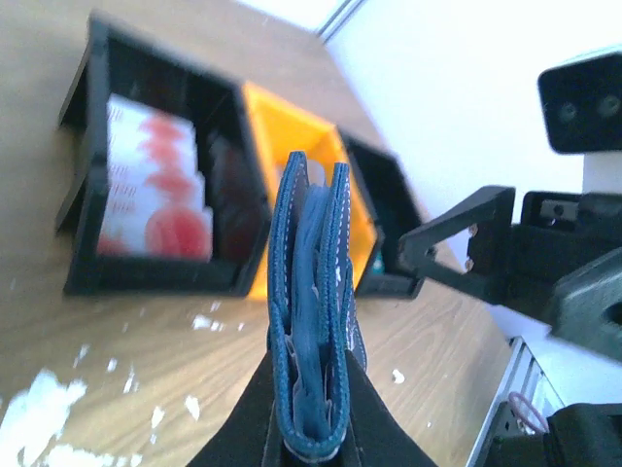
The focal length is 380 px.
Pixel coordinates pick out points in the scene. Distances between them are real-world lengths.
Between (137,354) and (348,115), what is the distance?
1.787 feet

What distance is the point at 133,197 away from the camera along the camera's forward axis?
272 millimetres

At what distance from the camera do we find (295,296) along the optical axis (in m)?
0.082

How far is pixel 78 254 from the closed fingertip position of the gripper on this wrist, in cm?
16.3

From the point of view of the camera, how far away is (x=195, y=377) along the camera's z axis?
262 mm

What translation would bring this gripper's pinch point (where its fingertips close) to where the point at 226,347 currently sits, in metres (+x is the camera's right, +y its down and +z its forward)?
(-0.063, 0.049, 0.194)

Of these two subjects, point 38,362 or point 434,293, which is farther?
point 434,293

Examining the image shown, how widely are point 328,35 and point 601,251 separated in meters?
0.779

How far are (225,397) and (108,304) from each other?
4.04 inches

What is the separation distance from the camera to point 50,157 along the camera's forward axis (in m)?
0.267

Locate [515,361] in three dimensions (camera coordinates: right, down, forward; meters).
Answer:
(0.349, 0.209, 0.640)

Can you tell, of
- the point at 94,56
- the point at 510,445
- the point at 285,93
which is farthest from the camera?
the point at 285,93

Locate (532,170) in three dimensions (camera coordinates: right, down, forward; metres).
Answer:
(0.371, -0.111, 0.631)

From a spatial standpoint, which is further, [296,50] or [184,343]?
[296,50]

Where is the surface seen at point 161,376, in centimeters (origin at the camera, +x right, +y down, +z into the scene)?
(-9.6, 9.0, 24.7)

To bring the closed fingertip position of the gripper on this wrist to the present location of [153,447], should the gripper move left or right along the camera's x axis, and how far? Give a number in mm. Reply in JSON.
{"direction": "left", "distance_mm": 94}

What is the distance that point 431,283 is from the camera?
0.571 metres

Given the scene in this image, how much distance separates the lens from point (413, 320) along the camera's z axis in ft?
1.597

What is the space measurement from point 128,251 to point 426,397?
1.146ft

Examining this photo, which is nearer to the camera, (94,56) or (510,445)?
(94,56)

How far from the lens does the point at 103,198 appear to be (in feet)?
0.646

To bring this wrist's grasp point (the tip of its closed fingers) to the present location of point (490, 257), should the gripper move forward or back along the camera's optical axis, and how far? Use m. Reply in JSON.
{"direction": "forward", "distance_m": 0.116}

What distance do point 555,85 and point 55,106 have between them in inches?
12.98

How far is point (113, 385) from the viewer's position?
0.225 meters

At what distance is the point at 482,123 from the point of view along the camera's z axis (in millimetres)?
664

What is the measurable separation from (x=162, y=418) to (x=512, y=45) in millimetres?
715

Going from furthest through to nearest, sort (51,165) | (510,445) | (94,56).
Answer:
(510,445)
(51,165)
(94,56)
